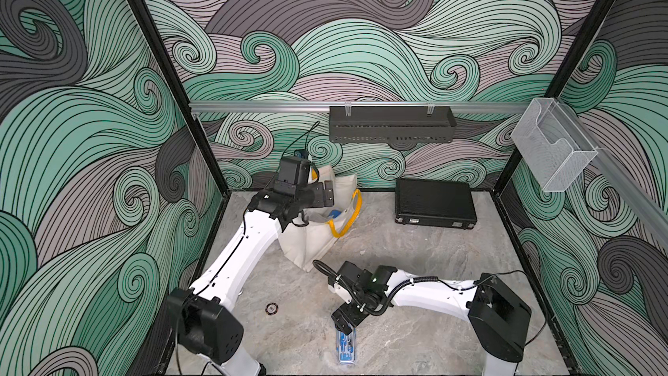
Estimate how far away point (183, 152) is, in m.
0.982
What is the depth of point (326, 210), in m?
1.144
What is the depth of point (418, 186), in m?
1.198
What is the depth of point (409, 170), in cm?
121.6
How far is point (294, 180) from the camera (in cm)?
59.5
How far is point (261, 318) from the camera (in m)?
0.885
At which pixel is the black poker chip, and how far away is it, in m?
(272, 308), 0.900 m
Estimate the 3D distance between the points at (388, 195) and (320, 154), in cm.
33.3
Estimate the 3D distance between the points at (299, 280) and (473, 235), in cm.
66.4
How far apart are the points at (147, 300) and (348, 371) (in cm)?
59.5
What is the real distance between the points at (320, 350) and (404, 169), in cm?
76.6
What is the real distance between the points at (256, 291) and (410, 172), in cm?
76.5
